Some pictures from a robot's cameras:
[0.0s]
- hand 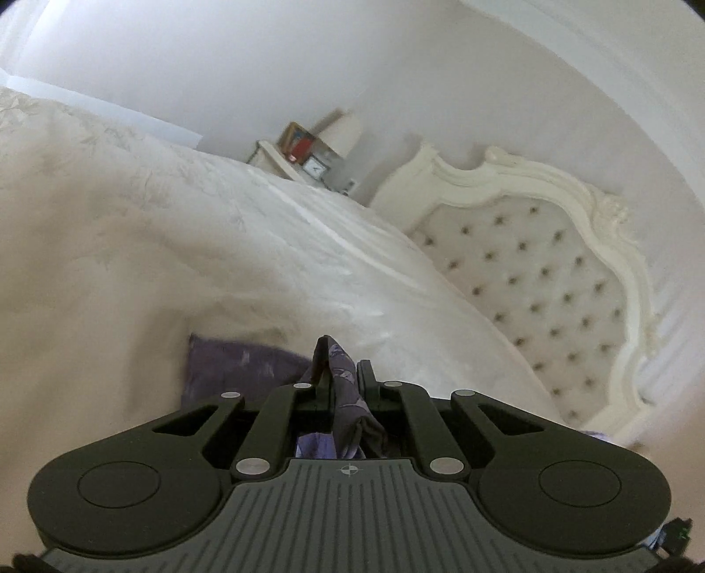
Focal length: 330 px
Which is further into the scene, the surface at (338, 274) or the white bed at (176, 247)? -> the surface at (338, 274)
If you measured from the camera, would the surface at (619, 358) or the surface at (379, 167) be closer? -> the surface at (619, 358)
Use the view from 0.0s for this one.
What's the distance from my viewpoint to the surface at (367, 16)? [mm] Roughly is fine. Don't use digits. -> one thousand one hundred forty-four millimetres
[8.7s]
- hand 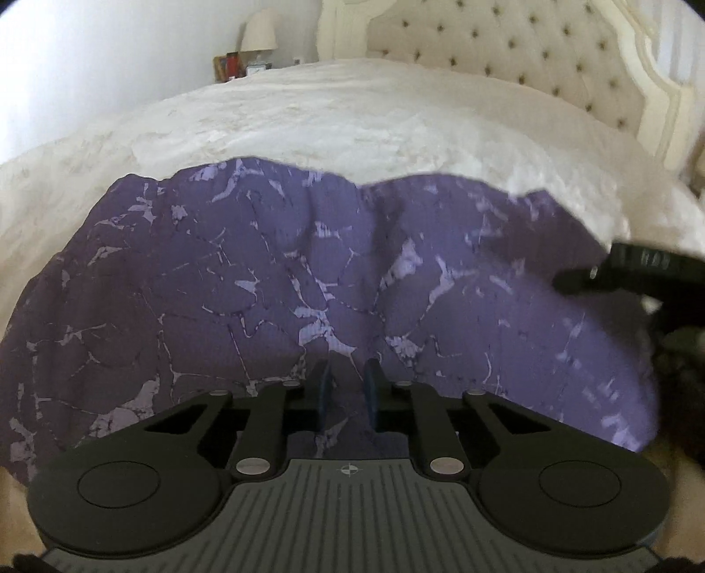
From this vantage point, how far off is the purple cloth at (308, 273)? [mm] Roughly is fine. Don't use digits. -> one hundred ninety-six millimetres
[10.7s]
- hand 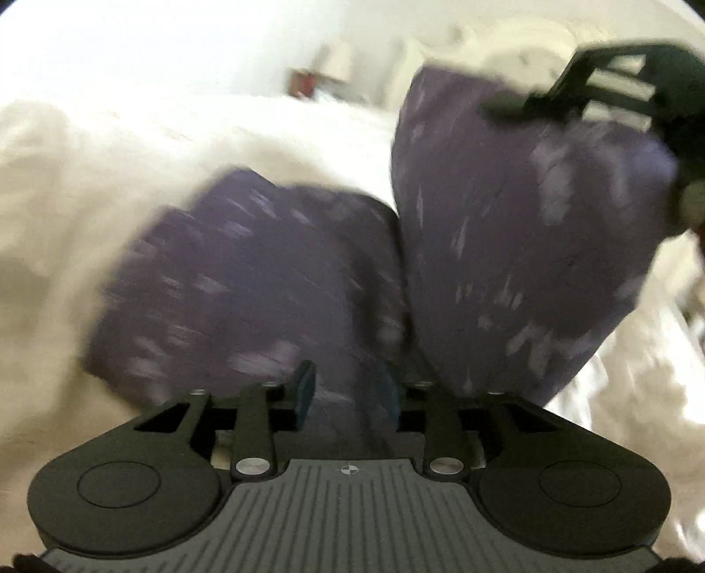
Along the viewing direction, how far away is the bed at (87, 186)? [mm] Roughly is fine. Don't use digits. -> two hundred seventy-two millimetres
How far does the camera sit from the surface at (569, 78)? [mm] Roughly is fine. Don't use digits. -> one hundred four millimetres
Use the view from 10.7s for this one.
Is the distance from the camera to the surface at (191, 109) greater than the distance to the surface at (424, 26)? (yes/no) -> no
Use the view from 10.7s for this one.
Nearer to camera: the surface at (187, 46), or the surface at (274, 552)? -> the surface at (274, 552)
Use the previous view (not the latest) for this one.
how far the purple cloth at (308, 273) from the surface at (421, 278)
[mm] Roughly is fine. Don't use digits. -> sixty-seven millimetres
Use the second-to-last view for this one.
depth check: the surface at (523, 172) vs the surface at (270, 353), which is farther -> the surface at (523, 172)
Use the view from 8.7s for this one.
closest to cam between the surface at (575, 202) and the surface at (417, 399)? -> the surface at (417, 399)
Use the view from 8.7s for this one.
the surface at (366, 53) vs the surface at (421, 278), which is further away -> the surface at (366, 53)
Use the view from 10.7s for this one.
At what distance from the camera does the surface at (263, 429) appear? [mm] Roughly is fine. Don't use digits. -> seventy-five millimetres
